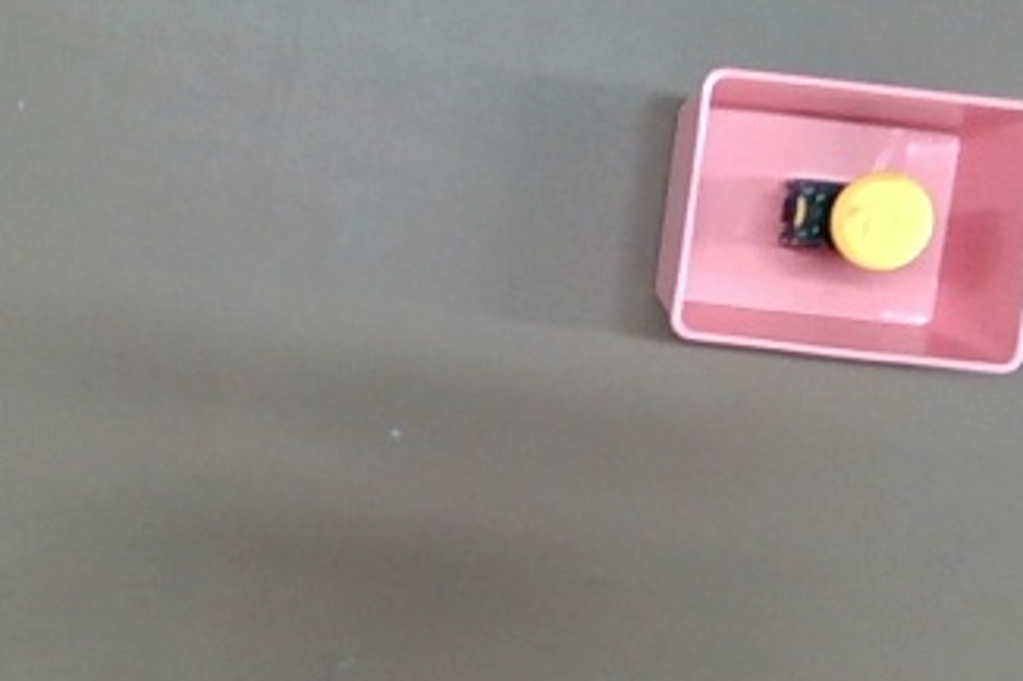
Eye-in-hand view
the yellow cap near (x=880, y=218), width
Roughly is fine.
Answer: 0.04 meters
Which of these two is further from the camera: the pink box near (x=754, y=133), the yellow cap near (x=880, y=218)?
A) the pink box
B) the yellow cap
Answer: A
